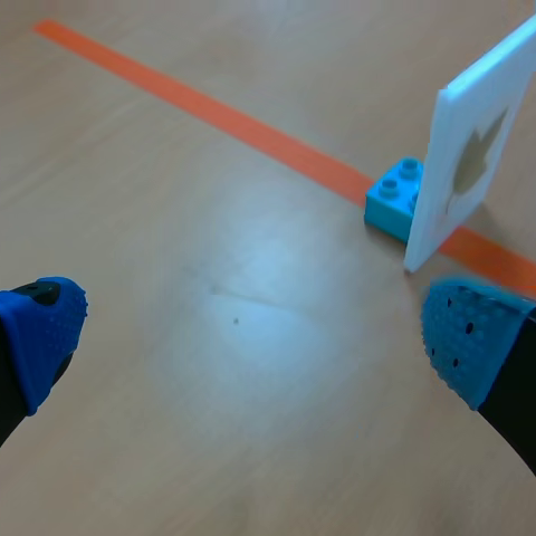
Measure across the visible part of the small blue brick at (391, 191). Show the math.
Real size ≈ 3.6 cm
Opposite edges: (383, 231), (399, 161)
Size in the image = sqrt((399 - 383)^2 + (231 - 161)^2) = 72 px
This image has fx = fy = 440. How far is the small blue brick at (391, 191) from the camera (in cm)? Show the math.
Depth = focal length * real size / size in the image = 440 * 3.6 / 72 = 22.0 cm
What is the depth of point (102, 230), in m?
0.250
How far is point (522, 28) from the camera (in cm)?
14.6
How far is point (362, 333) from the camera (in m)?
0.192
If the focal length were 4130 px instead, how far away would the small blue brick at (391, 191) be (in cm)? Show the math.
Depth = focal length * real size / size in the image = 4130 * 3.6 / 72 = 206.5 cm
